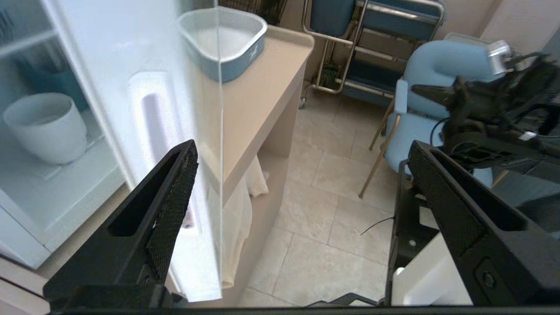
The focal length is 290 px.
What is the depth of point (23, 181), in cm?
38.3
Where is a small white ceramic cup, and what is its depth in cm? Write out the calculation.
Pixel: (43, 120)
Edges: (31, 95), (65, 163)
Size in pixels = sqrt((65 - 31)^2 + (163 - 95)^2) = 76 px
True size ≈ 10.2 cm
Distance = focal length * true size / size in pixels = 290 * 10.2 / 76 = 38.9 cm
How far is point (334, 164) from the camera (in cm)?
187.3
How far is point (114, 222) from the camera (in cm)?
7.9
